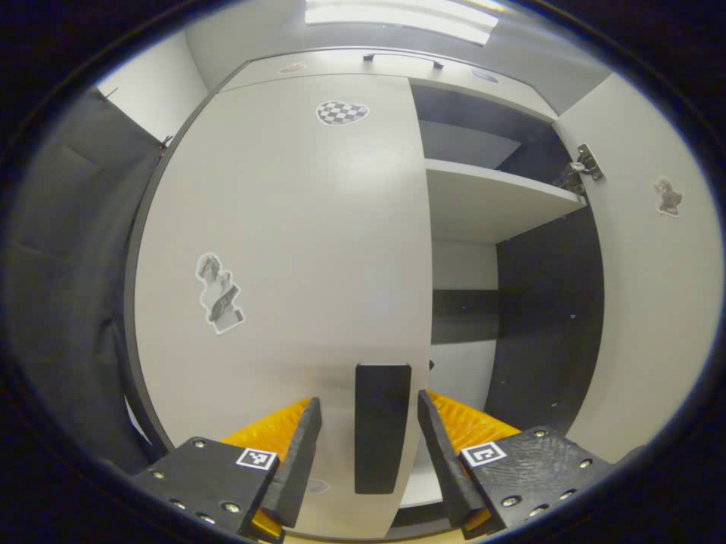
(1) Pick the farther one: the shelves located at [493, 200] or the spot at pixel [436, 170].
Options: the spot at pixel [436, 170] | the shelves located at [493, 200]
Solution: the shelves located at [493, 200]
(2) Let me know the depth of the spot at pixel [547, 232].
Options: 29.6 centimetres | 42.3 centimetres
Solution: 29.6 centimetres
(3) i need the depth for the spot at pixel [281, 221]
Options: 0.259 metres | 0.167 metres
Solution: 0.167 metres
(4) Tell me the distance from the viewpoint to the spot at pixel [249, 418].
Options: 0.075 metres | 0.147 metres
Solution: 0.147 metres
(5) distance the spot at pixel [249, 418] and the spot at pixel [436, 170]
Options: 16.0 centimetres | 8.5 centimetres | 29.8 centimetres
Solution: 29.8 centimetres
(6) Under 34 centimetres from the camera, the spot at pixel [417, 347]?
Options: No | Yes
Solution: Yes
